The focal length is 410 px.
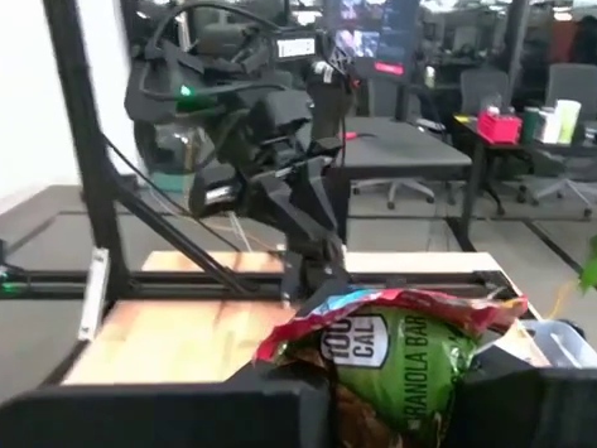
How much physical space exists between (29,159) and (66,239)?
82.4cm

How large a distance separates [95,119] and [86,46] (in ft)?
0.345

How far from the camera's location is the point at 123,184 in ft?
2.274

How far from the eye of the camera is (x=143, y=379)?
59.5 cm

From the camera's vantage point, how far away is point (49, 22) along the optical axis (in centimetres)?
57.8

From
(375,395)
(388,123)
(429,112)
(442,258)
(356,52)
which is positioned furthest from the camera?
(429,112)

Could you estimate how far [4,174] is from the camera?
3205 mm

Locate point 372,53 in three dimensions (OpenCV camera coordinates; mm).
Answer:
(223, -507, 1210)

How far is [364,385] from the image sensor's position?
0.217 feet

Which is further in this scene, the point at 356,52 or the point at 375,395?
the point at 356,52

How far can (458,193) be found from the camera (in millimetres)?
3888

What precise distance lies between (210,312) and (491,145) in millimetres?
2107

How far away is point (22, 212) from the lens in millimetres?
3474

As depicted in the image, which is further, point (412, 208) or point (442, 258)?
point (412, 208)

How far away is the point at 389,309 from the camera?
7.2cm

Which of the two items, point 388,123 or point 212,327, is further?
point 388,123

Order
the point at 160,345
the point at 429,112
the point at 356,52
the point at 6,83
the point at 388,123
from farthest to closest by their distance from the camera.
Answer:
1. the point at 429,112
2. the point at 6,83
3. the point at 388,123
4. the point at 356,52
5. the point at 160,345

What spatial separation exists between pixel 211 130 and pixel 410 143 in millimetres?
1083

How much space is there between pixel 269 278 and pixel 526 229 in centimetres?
296.5

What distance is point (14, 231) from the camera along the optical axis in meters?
3.158

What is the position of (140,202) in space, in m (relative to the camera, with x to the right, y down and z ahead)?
(-0.263, -0.036, 0.698)

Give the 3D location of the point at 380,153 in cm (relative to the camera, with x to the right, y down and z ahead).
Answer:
(25.5, -21.8, 125.6)

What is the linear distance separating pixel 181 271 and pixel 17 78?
3115mm
